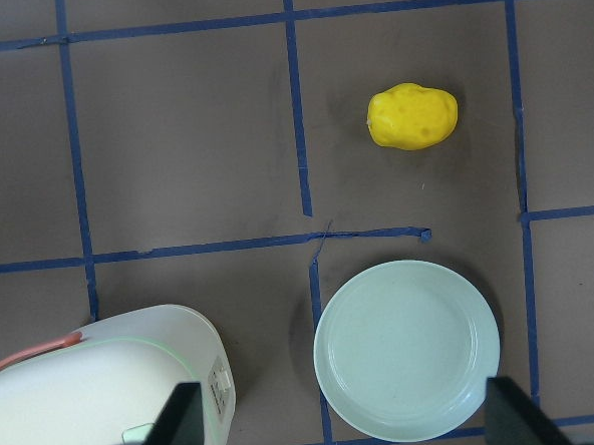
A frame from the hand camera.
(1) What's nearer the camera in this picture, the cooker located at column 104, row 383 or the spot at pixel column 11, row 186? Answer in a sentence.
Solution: Depth-wise, of the cooker located at column 104, row 383 and the spot at pixel column 11, row 186, the nearer is the cooker located at column 104, row 383.
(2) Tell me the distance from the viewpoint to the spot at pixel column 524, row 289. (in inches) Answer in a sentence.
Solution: Along the camera's viewing axis, the spot at pixel column 524, row 289 is 20.1 inches out.
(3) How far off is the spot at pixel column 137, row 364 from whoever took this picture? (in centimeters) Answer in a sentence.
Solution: From where the picture was taken, the spot at pixel column 137, row 364 is about 34.8 centimeters away.
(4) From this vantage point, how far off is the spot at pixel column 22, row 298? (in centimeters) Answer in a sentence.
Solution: The z-distance from the camera to the spot at pixel column 22, row 298 is 52.3 centimeters.
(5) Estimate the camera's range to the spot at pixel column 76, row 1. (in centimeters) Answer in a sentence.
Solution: Measured from the camera, the spot at pixel column 76, row 1 is 49.6 centimeters away.
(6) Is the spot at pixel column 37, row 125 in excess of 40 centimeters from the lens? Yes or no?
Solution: yes
